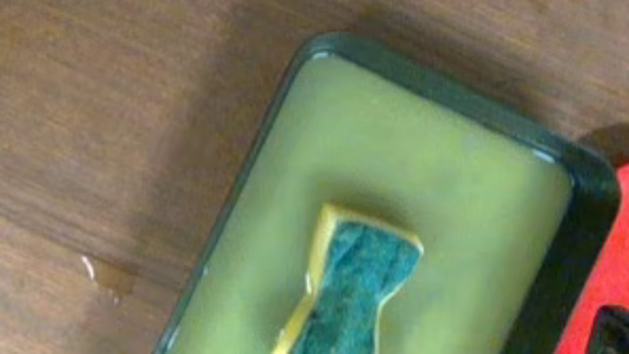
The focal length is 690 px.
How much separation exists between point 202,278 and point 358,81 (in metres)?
0.14

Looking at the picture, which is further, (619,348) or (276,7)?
(276,7)

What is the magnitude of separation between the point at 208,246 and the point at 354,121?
106 mm

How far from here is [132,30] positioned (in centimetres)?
37.2

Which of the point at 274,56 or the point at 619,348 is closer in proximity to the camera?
the point at 619,348

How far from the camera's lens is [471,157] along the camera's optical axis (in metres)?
0.40

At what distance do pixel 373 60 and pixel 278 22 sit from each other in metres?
0.06

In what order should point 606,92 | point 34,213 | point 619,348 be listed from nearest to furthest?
point 619,348, point 34,213, point 606,92

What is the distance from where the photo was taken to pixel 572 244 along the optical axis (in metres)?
0.39

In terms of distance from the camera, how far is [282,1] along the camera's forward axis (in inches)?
15.04

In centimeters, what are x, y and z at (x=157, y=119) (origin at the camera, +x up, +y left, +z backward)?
(3.2, 8.8, -37.7)

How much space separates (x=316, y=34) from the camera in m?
0.36

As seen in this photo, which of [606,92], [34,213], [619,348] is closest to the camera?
[619,348]

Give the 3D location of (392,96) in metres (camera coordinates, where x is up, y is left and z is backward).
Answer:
(0.046, -0.043, -0.389)

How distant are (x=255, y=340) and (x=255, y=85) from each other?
141 millimetres

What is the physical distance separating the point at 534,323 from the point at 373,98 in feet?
0.49

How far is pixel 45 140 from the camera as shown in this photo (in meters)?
0.37

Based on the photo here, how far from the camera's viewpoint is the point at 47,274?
0.38m

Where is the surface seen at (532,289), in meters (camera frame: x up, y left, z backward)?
(-0.062, -0.121, -0.405)

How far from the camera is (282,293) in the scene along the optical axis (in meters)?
0.39

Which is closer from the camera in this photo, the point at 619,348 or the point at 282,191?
the point at 619,348

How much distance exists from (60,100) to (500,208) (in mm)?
254

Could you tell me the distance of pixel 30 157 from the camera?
369 millimetres
